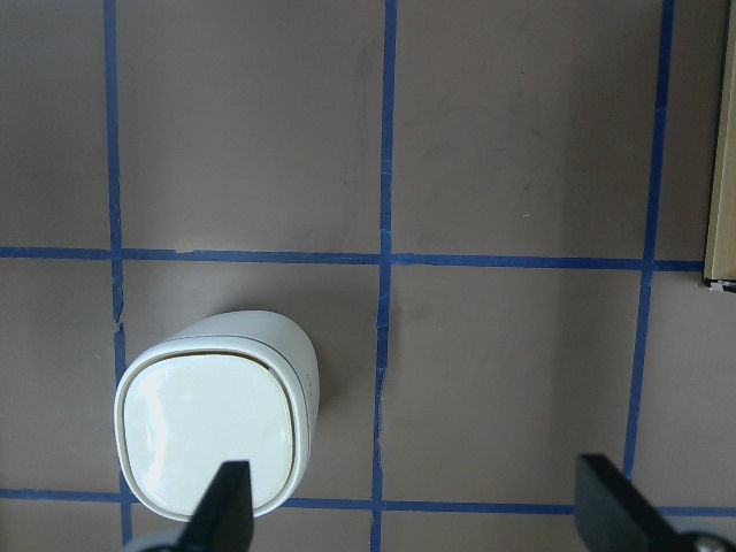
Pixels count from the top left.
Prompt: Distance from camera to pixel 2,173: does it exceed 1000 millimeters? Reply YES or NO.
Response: NO

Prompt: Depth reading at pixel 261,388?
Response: 355 millimeters

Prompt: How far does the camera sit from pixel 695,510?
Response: 507 millimeters

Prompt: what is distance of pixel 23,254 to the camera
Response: 480 millimeters

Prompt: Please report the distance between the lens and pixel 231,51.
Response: 455 millimeters

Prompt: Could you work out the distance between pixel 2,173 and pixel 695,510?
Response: 712 millimeters

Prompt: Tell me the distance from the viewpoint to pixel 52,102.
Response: 459 millimeters

